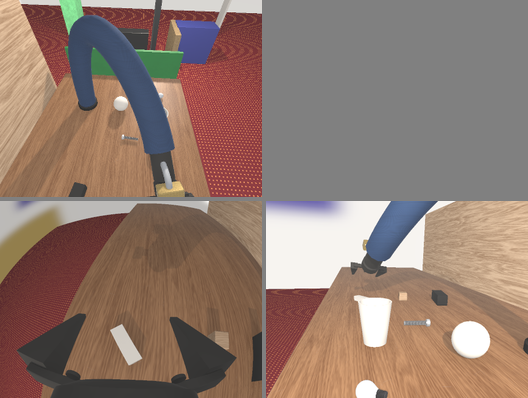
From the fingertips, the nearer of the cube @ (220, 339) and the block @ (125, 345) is the block.
